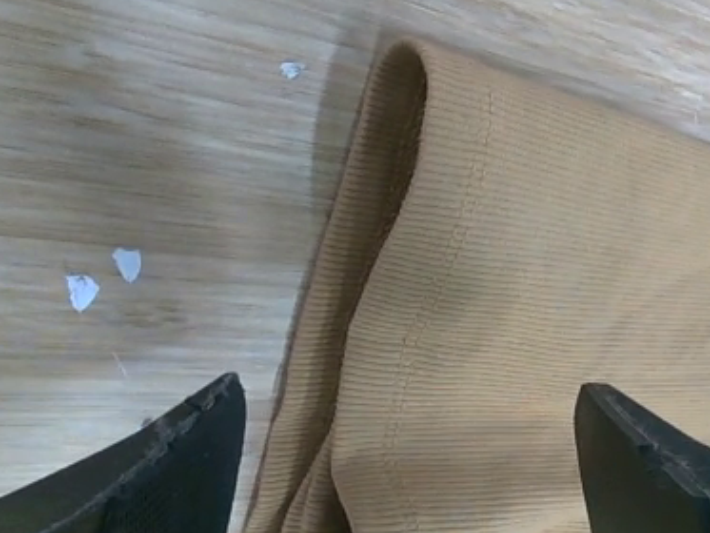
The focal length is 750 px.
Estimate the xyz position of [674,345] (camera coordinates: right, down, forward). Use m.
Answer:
(0.096, 0.024, 0.215)

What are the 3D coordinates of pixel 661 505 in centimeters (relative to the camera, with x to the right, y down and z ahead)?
(4.0, 3.1, 9.3)

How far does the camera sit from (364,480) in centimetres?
17.7

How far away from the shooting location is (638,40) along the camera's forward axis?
0.187m

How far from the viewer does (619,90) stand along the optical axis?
0.621 feet

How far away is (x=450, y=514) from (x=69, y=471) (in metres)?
0.109

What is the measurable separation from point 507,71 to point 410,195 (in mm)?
40

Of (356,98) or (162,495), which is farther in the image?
(356,98)

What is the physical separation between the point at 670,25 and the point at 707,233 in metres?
0.060

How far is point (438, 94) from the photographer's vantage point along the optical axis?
159 millimetres

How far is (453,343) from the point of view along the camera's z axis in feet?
0.594

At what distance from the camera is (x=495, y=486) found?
190 millimetres

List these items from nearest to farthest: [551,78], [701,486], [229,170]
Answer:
1. [701,486]
2. [229,170]
3. [551,78]

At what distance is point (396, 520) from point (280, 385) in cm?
4.2

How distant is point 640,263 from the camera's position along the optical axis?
0.200m

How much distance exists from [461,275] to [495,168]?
1.03 inches

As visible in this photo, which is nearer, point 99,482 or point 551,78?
point 99,482

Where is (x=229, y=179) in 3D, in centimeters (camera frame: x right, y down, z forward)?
(-2.6, -1.8, 16.0)

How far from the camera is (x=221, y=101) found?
154 millimetres

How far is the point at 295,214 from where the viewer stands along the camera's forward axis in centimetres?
16.7

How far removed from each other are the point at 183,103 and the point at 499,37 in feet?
0.239

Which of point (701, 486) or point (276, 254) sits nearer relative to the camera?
point (701, 486)

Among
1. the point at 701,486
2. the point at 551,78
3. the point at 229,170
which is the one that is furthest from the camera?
the point at 551,78
